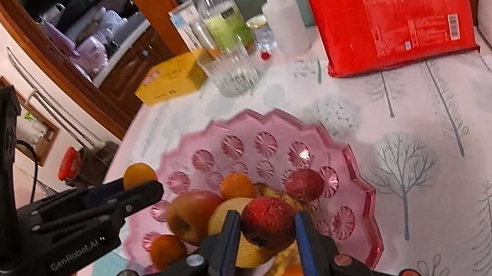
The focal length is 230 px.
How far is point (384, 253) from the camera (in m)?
0.194
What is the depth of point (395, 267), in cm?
18.2
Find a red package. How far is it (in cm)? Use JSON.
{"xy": [387, 15], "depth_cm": 23.6}
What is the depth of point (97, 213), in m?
0.111
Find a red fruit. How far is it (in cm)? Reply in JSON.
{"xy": [267, 219], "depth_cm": 11.9}
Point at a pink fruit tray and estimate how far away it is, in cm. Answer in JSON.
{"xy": [267, 146], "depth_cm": 26.0}
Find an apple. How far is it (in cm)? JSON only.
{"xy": [190, 210], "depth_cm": 21.8}
